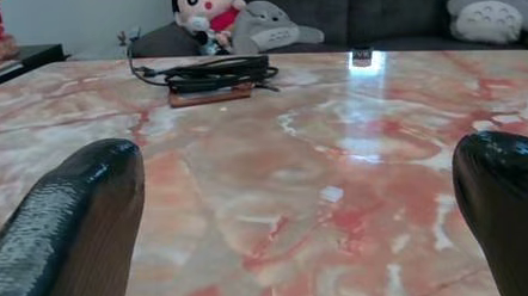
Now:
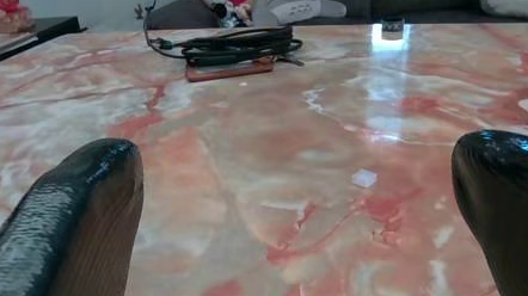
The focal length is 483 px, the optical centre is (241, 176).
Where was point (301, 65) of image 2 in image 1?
[277, 90]
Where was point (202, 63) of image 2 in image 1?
[184, 90]
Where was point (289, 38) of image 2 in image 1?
[266, 66]
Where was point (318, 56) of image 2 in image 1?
[293, 82]
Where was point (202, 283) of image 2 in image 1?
[184, 289]
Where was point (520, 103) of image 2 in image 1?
[474, 124]
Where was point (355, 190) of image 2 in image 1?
[323, 204]
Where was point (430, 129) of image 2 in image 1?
[393, 149]
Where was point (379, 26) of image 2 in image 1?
[350, 54]
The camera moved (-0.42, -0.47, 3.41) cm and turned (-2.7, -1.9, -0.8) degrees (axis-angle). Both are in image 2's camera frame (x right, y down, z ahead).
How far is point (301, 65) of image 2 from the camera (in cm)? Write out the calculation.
Match in image 1: (277, 90)
Lens distortion: small
With the camera's turn undone = (277, 90) rotated by (2.7, 1.9, 0.8) degrees = (295, 67)
Parallax in x = 295 - 301 = -6 px, too small to triangulate
Depth ~ 61.2 cm
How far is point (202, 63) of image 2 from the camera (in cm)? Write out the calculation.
Match in image 1: (184, 90)
Lens distortion: small
With the camera's turn undone = (184, 90) rotated by (2.7, 1.9, 0.8) degrees = (201, 66)
Parallax in y = 66 - 63 = 3 px, too small to triangulate
Depth ~ 62.0 cm
